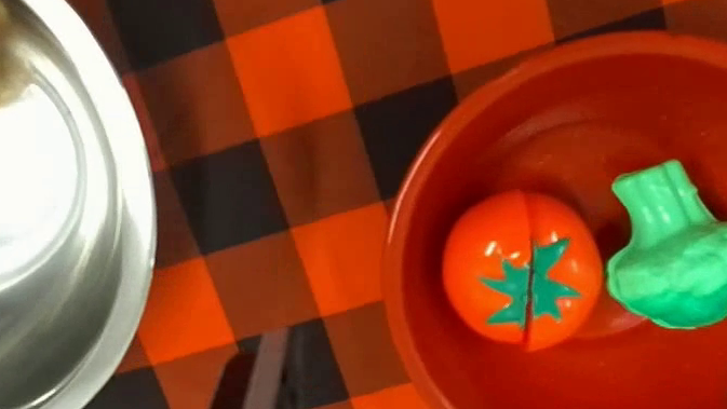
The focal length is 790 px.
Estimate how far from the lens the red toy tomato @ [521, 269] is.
28.2 centimeters
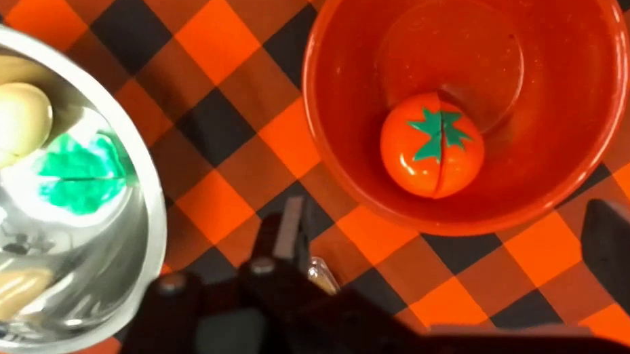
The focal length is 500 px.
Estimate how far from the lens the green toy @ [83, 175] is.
31.6 centimeters
